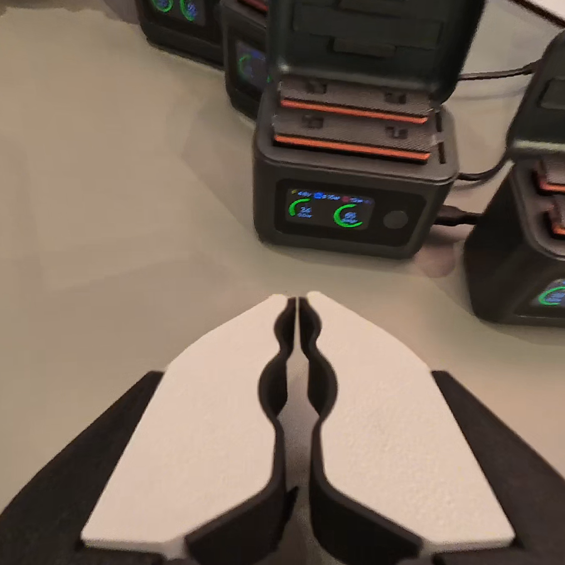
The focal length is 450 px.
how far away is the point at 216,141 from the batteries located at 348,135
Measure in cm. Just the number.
9.8
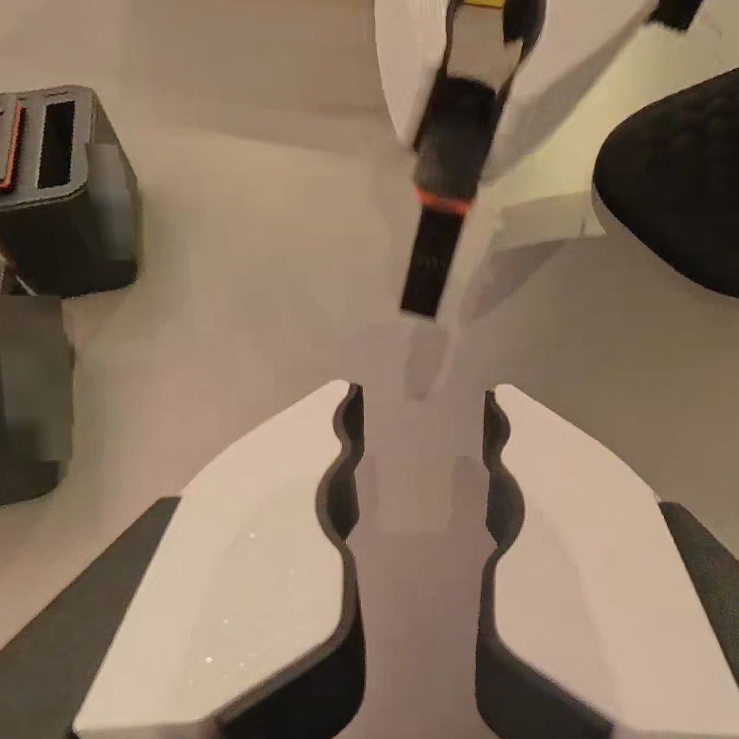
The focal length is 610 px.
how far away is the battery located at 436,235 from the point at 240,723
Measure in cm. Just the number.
10.8
